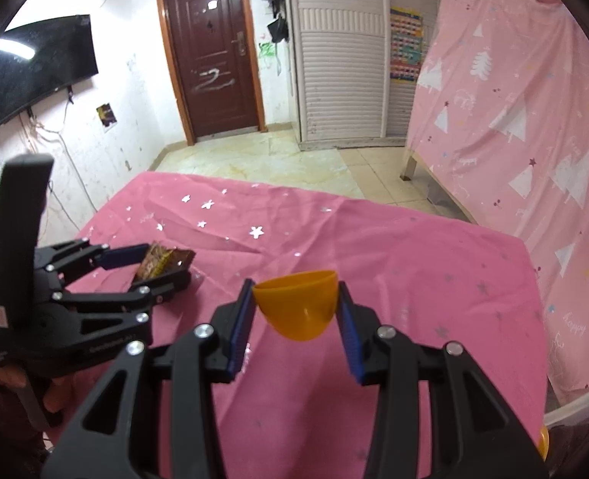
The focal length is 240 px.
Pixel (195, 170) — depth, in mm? 1876
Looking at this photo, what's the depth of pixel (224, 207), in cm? 25
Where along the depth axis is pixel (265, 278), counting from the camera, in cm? 18
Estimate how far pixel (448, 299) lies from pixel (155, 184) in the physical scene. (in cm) 39
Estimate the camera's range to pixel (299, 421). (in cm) 11
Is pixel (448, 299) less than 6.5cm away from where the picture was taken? no
